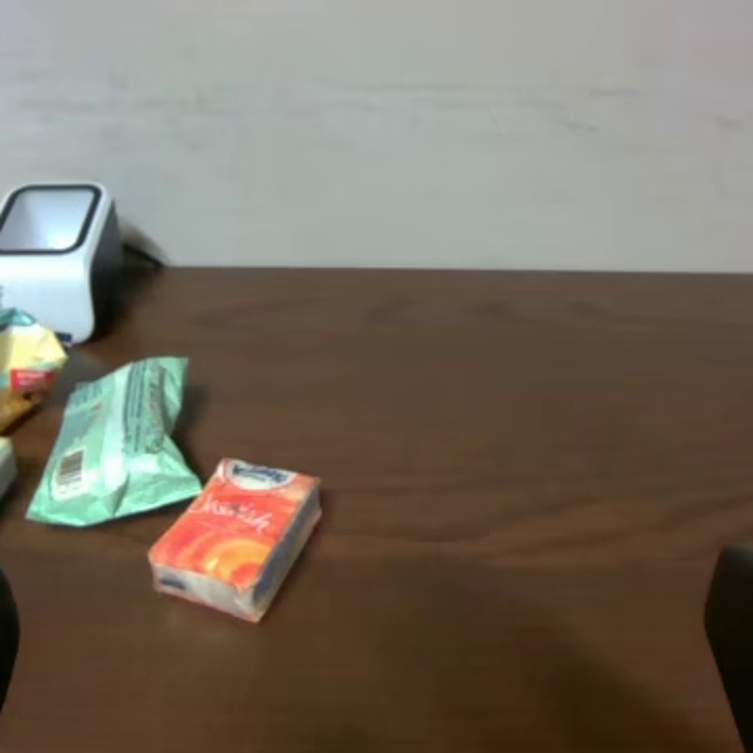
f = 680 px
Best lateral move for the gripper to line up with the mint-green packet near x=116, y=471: left.
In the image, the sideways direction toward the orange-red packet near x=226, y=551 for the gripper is left.
